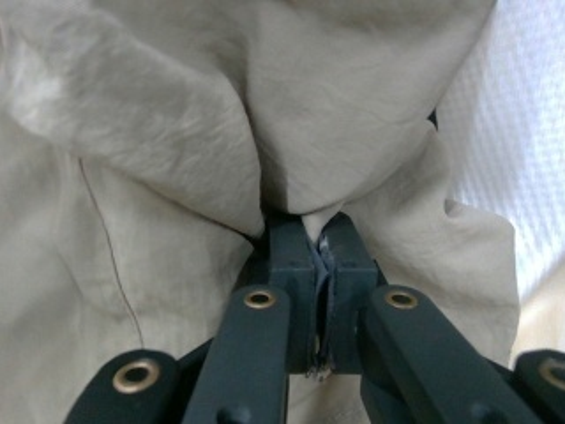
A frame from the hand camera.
The distance from the camera to the spot at (345, 147) comes out to 4 inches.
The distance from the camera to the spot at (468, 161) comes out to 5 inches.
The distance from the camera to the spot at (276, 113) comes out to 4 inches.
The distance from the camera to the spot at (486, 204) comes out to 5 inches.
The distance from the camera to the spot at (283, 34) comes out to 4 inches.
